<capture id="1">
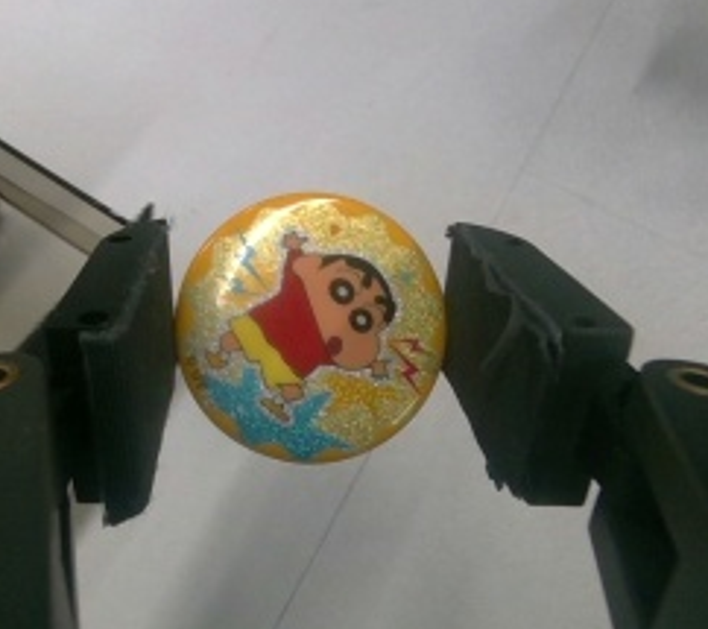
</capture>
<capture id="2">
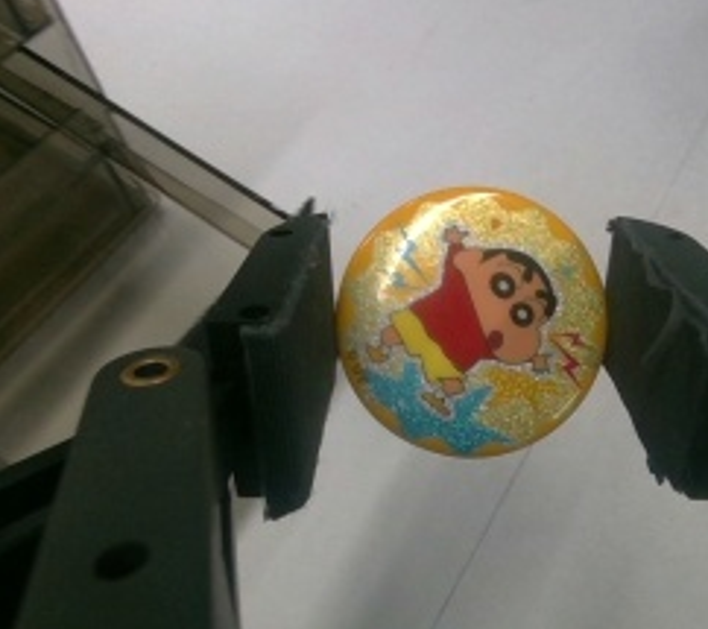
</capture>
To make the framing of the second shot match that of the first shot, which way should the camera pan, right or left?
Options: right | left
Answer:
right
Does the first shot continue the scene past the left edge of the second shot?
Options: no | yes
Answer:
no
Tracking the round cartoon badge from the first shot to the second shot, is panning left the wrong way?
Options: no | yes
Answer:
yes
